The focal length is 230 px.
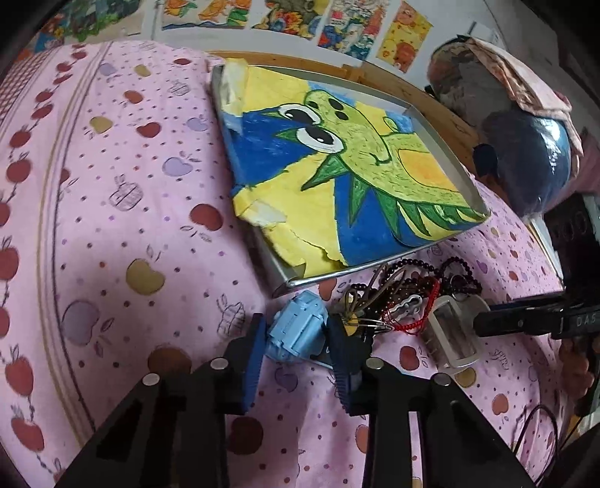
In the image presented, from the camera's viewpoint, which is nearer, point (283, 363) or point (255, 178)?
point (283, 363)

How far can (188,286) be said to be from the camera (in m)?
0.103

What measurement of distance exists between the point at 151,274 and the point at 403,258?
19.7cm

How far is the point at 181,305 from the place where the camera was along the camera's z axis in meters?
0.096

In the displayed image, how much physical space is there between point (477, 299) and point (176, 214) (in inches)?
9.56

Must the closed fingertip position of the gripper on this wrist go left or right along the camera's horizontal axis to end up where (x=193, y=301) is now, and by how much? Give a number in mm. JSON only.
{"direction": "left", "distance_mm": 49}

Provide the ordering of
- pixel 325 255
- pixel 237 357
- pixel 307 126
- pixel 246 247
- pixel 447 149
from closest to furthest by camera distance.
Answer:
pixel 237 357, pixel 246 247, pixel 325 255, pixel 307 126, pixel 447 149

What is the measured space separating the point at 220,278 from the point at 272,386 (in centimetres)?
6.1

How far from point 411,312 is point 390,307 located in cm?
1.8

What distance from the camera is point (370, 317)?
0.526ft

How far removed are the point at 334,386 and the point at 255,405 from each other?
0.161 ft

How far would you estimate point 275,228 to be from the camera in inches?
4.50

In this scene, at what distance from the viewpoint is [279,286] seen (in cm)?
12.2

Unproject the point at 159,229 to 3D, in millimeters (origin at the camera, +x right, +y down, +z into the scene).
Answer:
(-72, -17, 106)

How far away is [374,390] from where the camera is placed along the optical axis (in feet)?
0.221

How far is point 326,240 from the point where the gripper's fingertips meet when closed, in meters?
0.068

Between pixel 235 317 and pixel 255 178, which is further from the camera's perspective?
pixel 255 178

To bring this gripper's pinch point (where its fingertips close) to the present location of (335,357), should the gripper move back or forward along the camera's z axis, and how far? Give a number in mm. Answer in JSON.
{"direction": "back", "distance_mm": 37}

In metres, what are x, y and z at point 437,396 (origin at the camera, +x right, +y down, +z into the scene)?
(0.046, 0.044, 0.055)

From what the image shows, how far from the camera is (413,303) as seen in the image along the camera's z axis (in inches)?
6.62

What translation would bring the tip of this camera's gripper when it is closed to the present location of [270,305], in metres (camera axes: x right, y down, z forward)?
(-0.015, -0.009, 0.004)

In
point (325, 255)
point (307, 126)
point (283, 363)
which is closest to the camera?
point (283, 363)

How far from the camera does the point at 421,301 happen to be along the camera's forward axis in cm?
16.5

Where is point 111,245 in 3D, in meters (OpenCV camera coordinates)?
(-0.089, -0.008, 0.084)

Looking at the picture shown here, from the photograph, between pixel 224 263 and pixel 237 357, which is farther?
pixel 224 263

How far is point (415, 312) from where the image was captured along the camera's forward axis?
160 millimetres

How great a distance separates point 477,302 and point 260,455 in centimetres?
20.2
